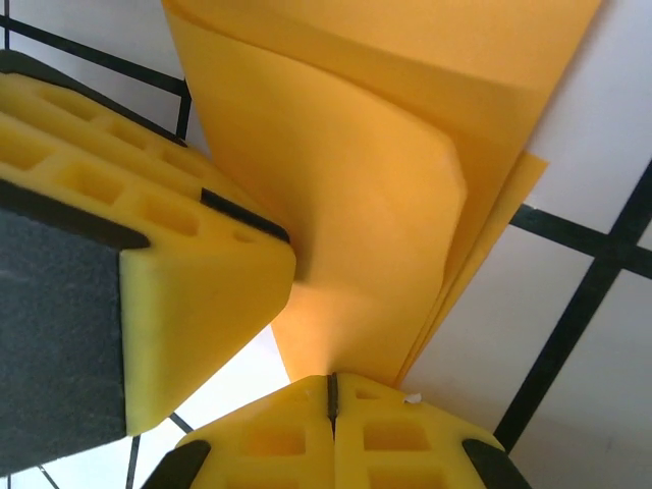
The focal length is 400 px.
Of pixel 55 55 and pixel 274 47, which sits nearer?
pixel 274 47

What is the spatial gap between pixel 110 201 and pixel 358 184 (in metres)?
0.04

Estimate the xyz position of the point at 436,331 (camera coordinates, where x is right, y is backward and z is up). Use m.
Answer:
(0.022, -0.079, -0.016)

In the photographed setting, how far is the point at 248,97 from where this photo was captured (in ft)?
0.28

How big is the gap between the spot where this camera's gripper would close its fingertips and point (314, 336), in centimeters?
1.5

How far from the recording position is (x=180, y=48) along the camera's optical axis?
9.1cm

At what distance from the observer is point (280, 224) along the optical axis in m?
0.09

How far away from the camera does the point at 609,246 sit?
2.44 inches

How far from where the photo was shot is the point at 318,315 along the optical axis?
0.09 m

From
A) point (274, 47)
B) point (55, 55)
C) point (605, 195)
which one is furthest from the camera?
point (55, 55)

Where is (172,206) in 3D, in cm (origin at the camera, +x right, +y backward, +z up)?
(-2.6, -6.8, 0.7)

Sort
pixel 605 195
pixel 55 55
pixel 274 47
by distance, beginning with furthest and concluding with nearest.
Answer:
pixel 55 55
pixel 274 47
pixel 605 195

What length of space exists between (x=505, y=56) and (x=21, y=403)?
9.0cm

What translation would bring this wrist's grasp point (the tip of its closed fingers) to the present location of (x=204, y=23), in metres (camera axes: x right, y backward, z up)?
(-0.030, 0.000, 0.087)

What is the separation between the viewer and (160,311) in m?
0.06

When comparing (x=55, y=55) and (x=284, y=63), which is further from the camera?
(x=55, y=55)

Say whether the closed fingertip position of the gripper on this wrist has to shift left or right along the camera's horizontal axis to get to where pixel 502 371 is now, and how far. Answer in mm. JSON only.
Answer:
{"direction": "right", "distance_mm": 31}

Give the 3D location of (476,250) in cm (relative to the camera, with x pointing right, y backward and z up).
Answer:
(2.7, -7.2, 0.0)

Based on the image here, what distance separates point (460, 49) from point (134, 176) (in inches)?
2.33

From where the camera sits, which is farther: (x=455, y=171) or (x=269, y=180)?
(x=269, y=180)

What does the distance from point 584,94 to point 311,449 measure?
6.8 centimetres

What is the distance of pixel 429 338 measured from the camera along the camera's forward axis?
0.08 metres

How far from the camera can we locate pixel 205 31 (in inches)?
3.41

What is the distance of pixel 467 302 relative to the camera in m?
0.07

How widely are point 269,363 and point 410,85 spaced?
74 mm

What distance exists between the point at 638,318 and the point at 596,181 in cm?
2.2

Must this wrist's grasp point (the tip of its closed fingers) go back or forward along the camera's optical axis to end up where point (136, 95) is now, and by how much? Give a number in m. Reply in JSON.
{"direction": "forward", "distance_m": 0.022}
